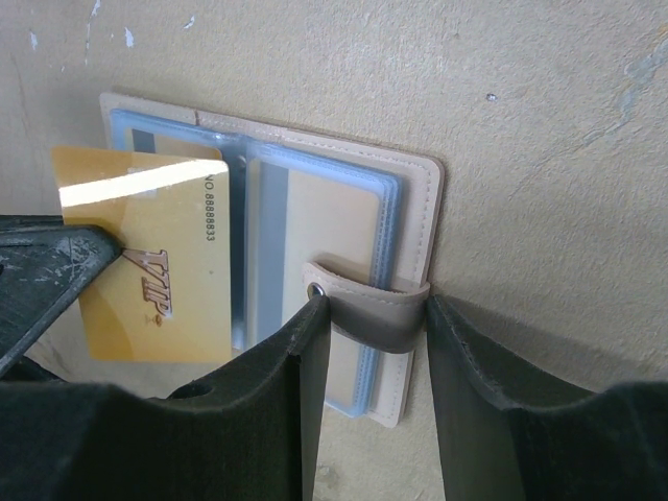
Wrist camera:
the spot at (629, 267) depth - 0.11 meters
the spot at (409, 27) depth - 0.13 meters
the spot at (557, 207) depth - 0.12 meters
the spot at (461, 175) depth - 0.13 meters
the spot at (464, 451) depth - 0.08 meters
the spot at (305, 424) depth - 0.10 meters
